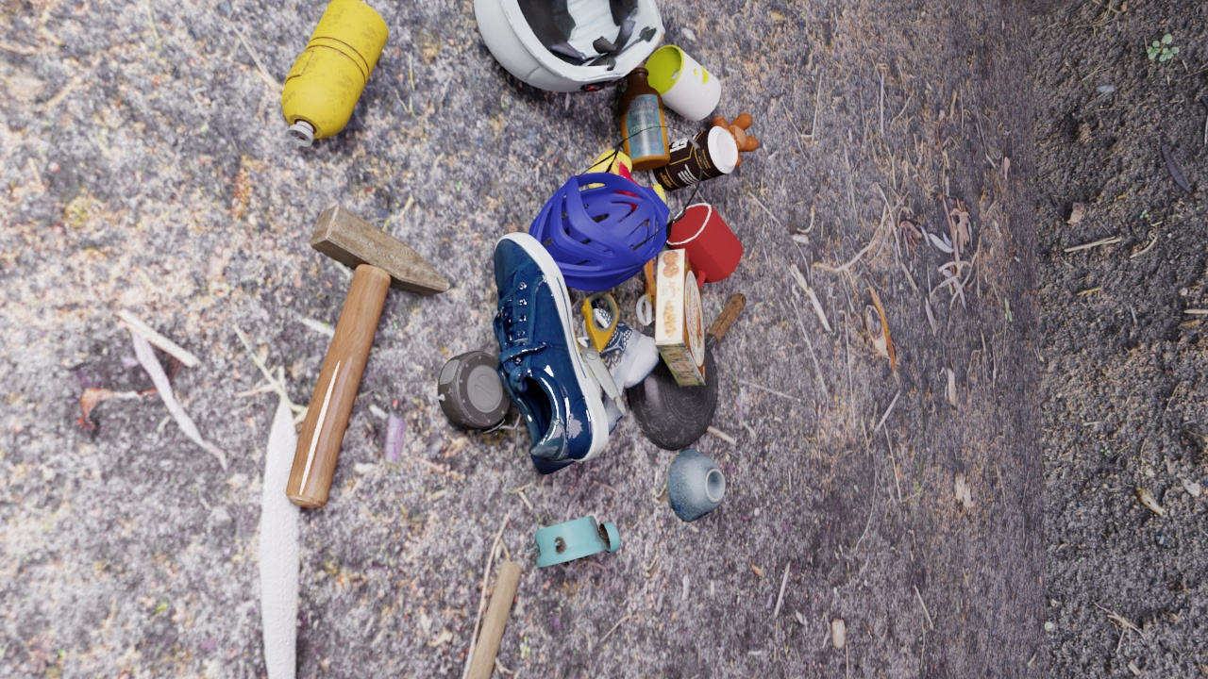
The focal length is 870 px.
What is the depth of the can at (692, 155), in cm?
132.7
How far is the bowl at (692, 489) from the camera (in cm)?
129.7
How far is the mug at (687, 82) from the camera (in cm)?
137.6
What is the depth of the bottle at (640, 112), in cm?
129.8
